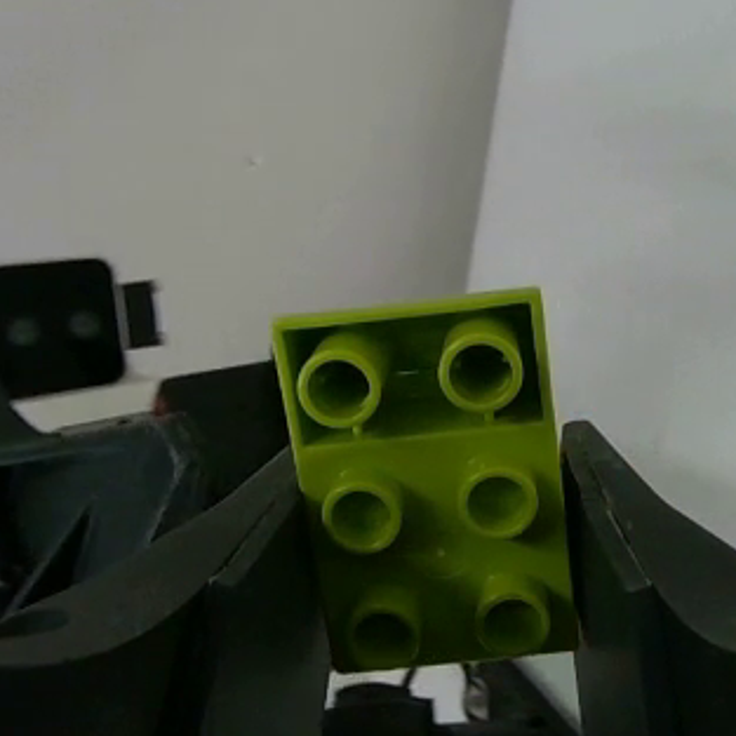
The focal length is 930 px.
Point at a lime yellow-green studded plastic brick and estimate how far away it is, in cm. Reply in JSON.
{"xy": [419, 405], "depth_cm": 11.8}
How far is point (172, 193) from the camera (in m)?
0.69
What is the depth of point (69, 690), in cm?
5.0
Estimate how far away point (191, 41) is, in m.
0.68
